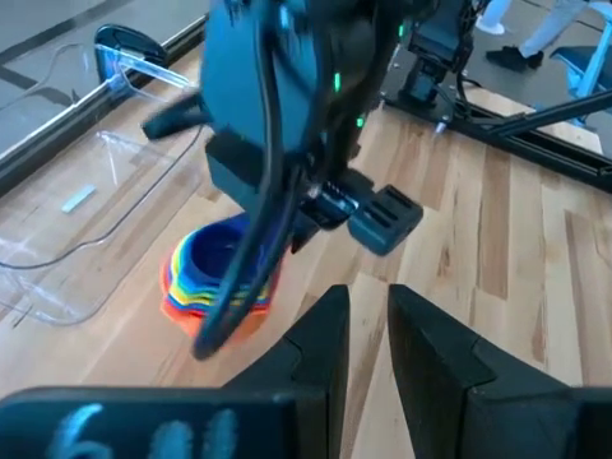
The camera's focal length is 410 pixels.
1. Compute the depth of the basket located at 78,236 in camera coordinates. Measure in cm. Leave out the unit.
42.1
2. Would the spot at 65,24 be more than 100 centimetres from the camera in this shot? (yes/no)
Yes.
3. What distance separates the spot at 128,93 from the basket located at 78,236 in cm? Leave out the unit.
24.0
